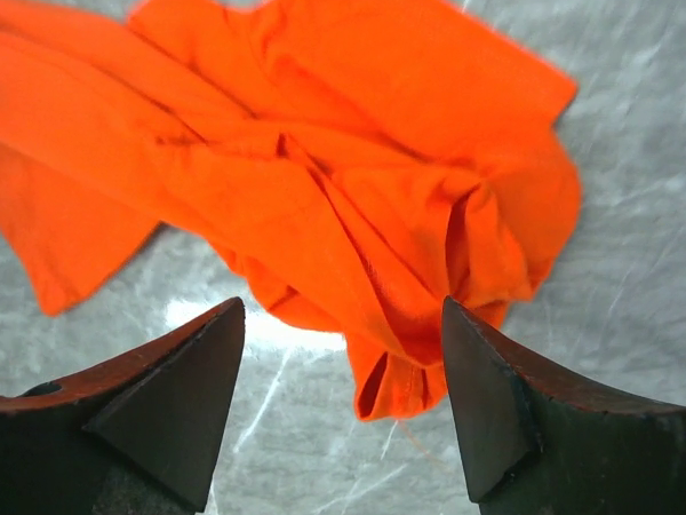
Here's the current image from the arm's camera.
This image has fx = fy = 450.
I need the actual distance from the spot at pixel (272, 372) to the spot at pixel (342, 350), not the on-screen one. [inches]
1.8in

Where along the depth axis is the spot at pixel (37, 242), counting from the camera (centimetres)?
30.3cm

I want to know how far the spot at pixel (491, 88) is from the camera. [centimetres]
22.9cm

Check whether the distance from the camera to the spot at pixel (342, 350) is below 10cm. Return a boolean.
false

